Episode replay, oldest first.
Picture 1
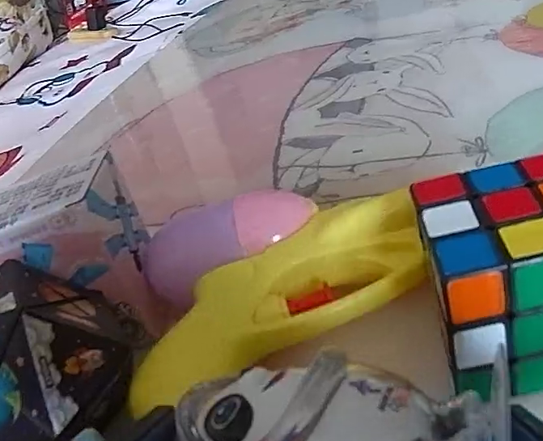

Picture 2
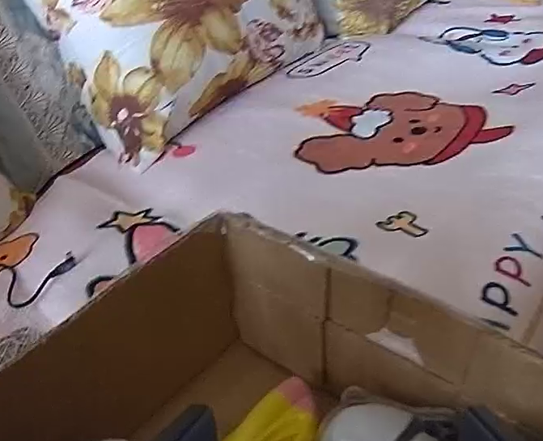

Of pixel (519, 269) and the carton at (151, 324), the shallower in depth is the carton at (151, 324).
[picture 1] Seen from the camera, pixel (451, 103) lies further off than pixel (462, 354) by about 18.2 cm.
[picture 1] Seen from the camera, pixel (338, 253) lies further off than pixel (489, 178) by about 3.1 cm.
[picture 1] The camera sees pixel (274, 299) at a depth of 18.5 cm.
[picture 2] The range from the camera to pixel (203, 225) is 27.1 cm.
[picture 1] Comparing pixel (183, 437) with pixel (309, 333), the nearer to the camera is pixel (183, 437).
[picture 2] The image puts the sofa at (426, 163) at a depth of 66.2 cm.
